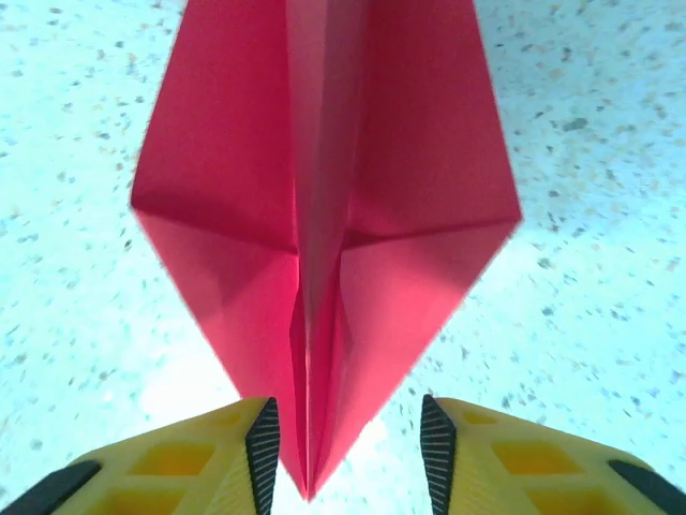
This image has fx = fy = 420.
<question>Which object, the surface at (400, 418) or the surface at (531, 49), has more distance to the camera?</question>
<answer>surface at (400, 418)</answer>
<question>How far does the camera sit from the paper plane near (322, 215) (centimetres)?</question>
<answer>11.9</answer>
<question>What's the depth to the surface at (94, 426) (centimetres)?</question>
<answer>15.4</answer>
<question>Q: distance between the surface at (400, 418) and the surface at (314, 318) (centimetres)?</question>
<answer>5.7</answer>
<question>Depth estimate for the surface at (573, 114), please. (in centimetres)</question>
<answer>12.8</answer>
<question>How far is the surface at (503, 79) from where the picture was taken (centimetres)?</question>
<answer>12.5</answer>
